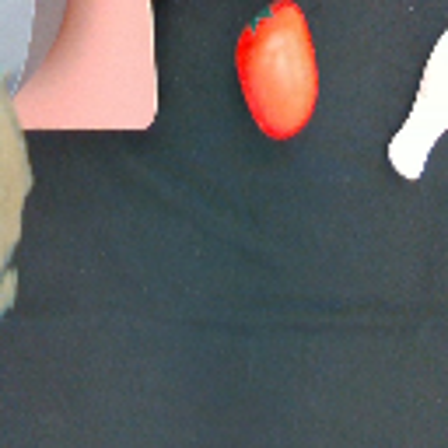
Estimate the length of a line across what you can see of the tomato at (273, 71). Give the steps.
True size ≈ 5.6 cm
Endpoints: (239, 80), (317, 61)
Apparent size = √((317 − 239)² + (80 − 61)²) = 80 px
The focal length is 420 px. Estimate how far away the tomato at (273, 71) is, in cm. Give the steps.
Distance from the camera = focal length × true size ÷ apparent size = 420 × 5.6 ÷ 80 = 29.4 cm
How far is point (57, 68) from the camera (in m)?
0.273
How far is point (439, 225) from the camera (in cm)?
37.0
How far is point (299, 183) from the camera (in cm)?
35.3
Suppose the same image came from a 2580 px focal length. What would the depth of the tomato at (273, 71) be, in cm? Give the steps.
Distance from the camera = focal length × true size ÷ apparent size = 2580 × 5.6 ÷ 80 = 180.6 cm
